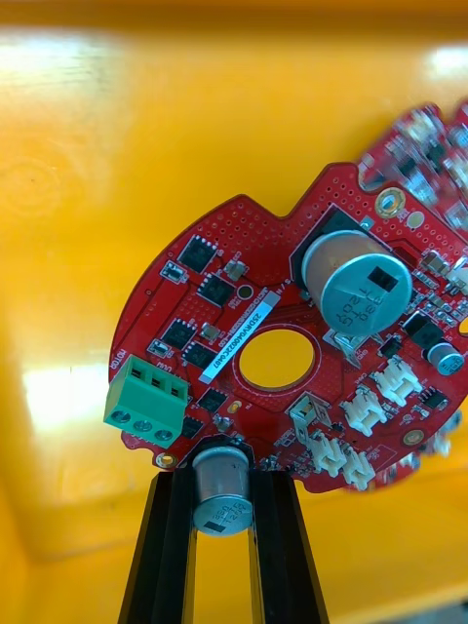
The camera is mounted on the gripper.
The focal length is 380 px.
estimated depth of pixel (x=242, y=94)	5.4 inches.
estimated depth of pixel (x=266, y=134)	5.7 inches.
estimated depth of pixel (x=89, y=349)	6.7 inches.
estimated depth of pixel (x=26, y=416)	7.1 inches.
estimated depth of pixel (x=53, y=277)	6.0 inches.
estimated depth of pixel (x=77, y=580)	8.6 inches.
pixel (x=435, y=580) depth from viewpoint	8.7 inches.
